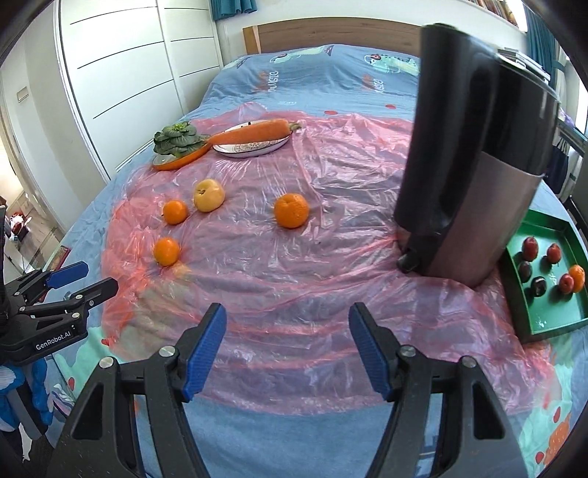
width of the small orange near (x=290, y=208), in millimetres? I'd put it at 44 millimetres.
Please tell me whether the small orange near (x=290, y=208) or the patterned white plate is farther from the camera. The patterned white plate is the more distant one.
